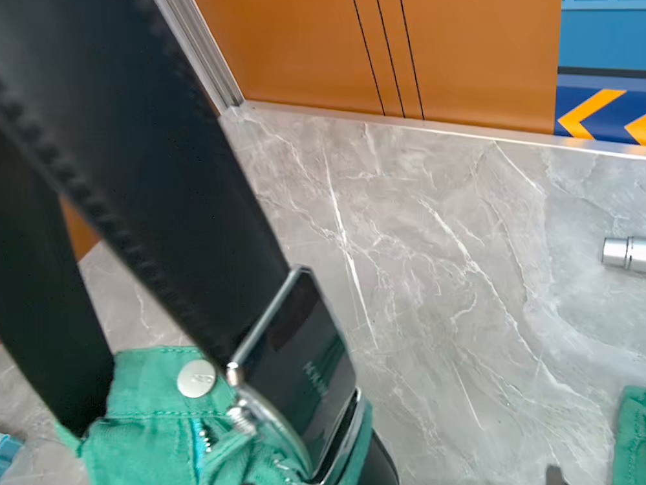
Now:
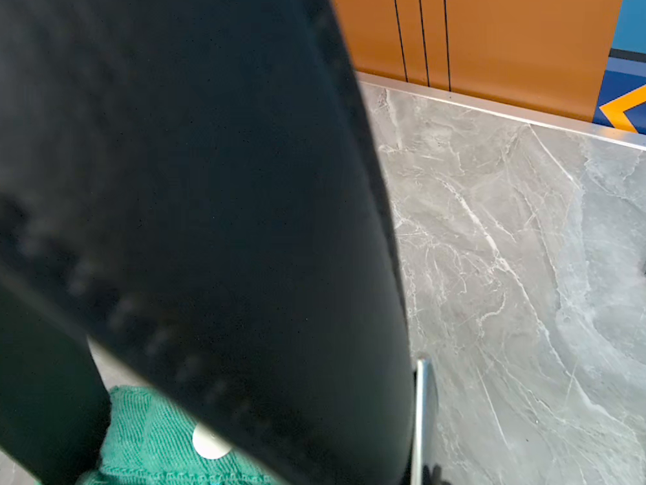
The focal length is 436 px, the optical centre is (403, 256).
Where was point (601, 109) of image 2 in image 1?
[559, 122]
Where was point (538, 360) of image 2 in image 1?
[507, 349]
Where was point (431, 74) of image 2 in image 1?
[405, 107]
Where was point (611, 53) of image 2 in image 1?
[559, 70]
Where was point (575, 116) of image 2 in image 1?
[537, 130]
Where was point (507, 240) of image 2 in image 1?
[476, 245]
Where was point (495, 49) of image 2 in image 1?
[458, 78]
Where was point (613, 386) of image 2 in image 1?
[578, 366]
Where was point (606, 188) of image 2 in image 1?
[566, 191]
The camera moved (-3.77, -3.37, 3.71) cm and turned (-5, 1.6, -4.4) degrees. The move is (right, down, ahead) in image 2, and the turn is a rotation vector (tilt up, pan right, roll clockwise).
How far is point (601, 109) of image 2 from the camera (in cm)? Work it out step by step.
Match in image 1: (559, 122)
Lens distortion: small, but non-square pixels can throw off triangulation
Estimated depth ≈ 54.8 cm
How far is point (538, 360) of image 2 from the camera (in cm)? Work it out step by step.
Match in image 1: (507, 349)
Lens distortion: small, but non-square pixels can throw off triangulation
Estimated depth ≈ 39.3 cm
